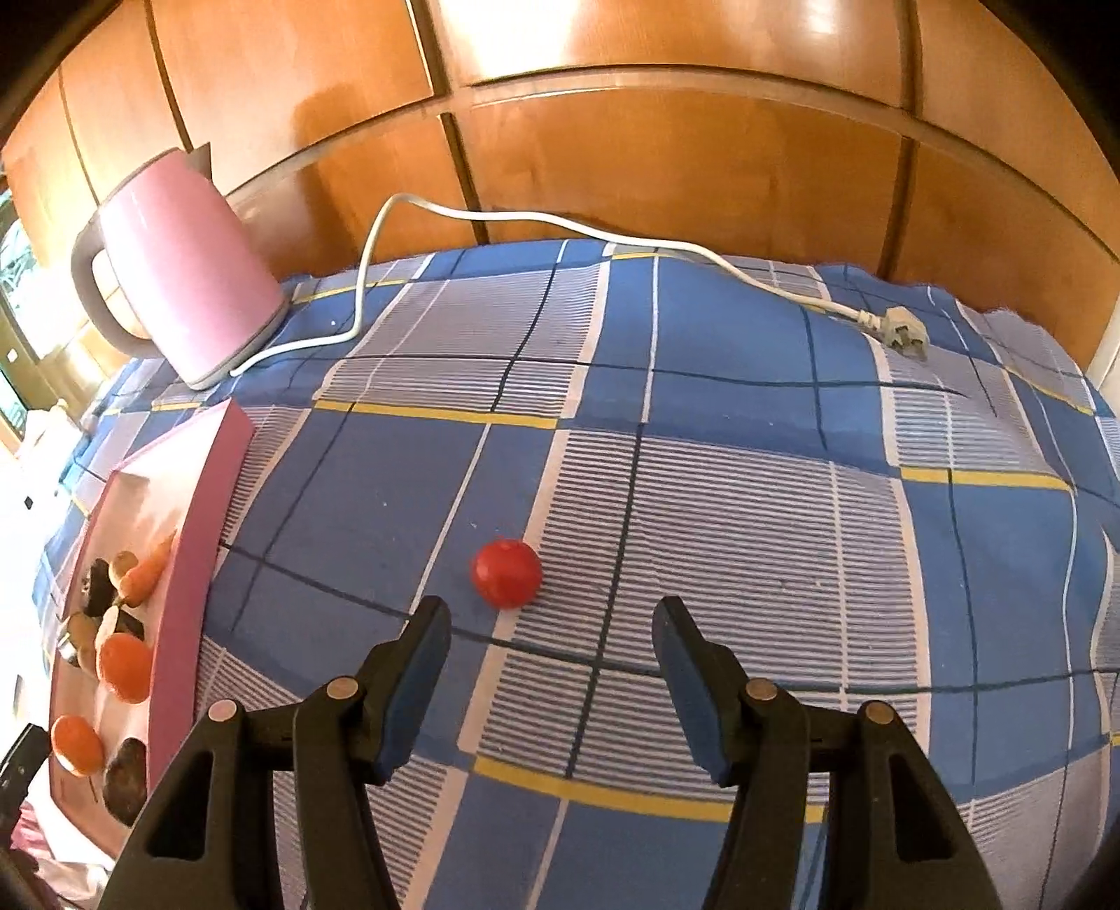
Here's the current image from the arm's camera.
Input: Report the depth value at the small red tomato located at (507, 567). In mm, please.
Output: ~146 mm
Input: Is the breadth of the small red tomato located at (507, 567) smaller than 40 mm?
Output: yep
